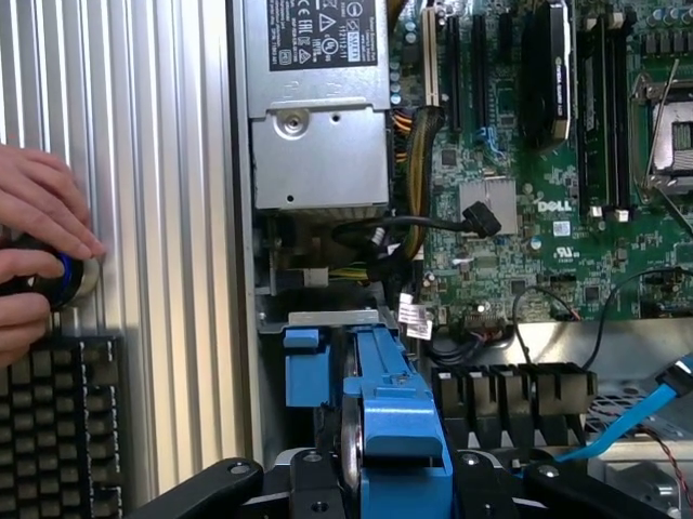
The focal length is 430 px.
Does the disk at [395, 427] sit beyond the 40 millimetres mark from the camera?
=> Yes.
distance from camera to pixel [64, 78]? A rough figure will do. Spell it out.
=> Three hundred seventy-seven millimetres.
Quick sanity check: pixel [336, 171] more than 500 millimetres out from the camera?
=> No.
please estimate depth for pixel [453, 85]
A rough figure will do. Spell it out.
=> Three hundred thirty-two millimetres.
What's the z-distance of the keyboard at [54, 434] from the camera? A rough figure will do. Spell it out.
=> Three hundred forty-four millimetres.
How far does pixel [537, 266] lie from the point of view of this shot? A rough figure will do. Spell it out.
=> Three hundred forty-one millimetres.
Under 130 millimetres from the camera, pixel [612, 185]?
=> No.
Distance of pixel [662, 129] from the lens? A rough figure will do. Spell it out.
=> Three hundred thirty-one millimetres.
